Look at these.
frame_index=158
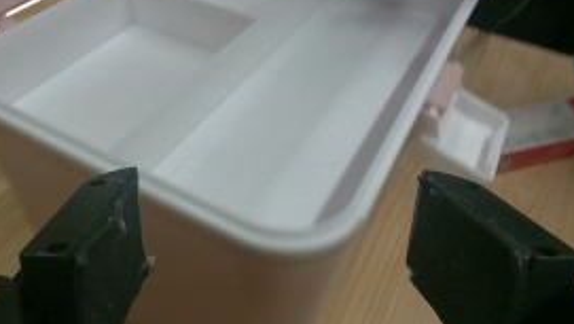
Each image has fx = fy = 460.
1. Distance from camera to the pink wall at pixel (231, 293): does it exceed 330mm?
No
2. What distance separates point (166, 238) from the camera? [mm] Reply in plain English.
The depth of point (166, 238) is 150mm.
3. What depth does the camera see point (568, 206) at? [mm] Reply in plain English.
From where the picture was taken, point (568, 206) is about 335mm away.
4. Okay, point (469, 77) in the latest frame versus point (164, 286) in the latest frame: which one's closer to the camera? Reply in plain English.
Of point (164, 286) in the latest frame and point (469, 77) in the latest frame, the one nearer the lens is point (164, 286) in the latest frame.
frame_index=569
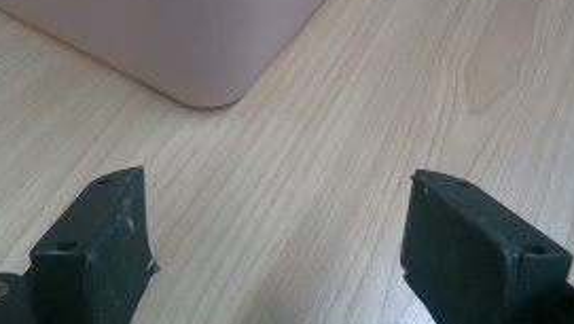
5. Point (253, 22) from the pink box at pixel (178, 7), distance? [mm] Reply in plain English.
The segment joining point (253, 22) and the pink box at pixel (178, 7) has a length of 26mm.
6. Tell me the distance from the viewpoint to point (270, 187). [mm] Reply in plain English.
The depth of point (270, 187) is 175mm.
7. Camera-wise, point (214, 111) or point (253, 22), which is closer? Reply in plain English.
Looking at point (214, 111) and point (253, 22), what sits nearer the lens is point (253, 22).
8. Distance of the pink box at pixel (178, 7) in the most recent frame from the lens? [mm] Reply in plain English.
Seen from the camera, the pink box at pixel (178, 7) in the most recent frame lies at a depth of 150mm.
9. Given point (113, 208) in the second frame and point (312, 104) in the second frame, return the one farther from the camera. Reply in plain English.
Ranking point (113, 208) in the second frame and point (312, 104) in the second frame by depth, the farther comes out as point (312, 104) in the second frame.
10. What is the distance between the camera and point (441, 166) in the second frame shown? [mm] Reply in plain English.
The camera's distance to point (441, 166) in the second frame shown comes out to 193mm.
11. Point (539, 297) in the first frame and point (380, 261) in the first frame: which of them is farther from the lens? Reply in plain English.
Seen from the camera, of point (539, 297) in the first frame and point (380, 261) in the first frame the further one is point (380, 261) in the first frame.
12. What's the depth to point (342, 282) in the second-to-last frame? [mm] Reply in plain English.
The estimated depth of point (342, 282) in the second-to-last frame from the camera is 267mm.
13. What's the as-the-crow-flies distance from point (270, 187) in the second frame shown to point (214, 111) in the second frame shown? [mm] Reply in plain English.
In the real scene, point (270, 187) in the second frame shown and point (214, 111) in the second frame shown are separated by 43mm, point to point.
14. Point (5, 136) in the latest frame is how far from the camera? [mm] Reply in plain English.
Point (5, 136) in the latest frame appears at a camera distance of 172mm.
